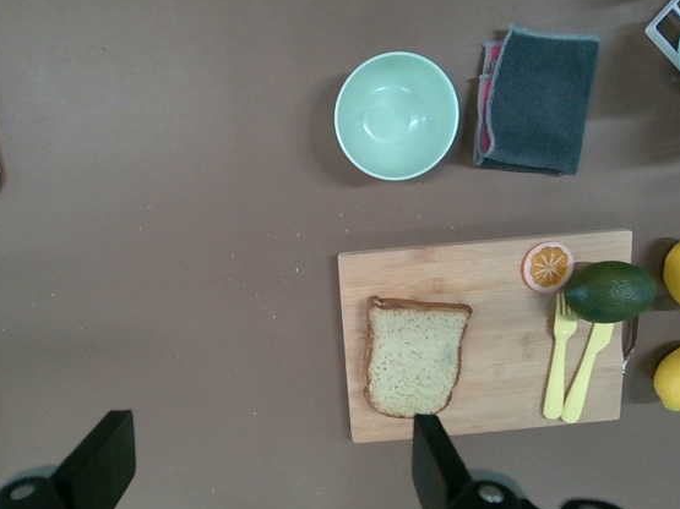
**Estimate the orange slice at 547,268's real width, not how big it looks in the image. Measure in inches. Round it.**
2

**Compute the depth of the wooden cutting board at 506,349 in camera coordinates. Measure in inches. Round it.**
22

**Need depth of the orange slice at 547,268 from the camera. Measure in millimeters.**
529

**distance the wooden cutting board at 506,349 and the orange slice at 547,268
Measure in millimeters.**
106

